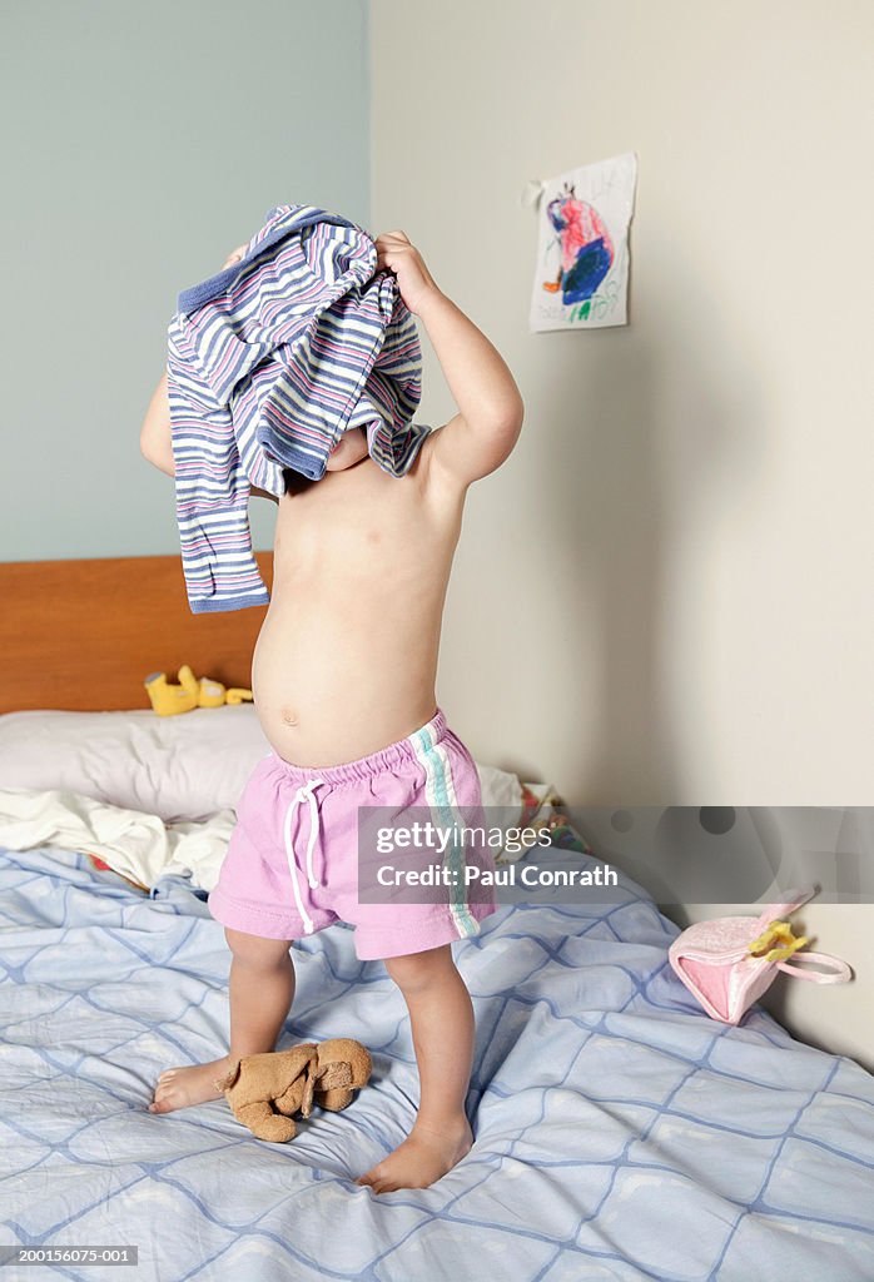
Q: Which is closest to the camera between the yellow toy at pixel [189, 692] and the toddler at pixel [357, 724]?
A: toddler
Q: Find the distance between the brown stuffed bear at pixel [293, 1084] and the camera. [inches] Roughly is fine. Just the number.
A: 66
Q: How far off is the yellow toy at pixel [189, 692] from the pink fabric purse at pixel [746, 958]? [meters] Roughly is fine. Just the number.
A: 1.02
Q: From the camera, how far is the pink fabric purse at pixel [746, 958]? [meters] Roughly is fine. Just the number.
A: 1.83
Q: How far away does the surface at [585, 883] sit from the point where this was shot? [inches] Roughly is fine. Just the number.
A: 83
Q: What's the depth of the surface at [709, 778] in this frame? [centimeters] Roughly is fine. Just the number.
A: 205
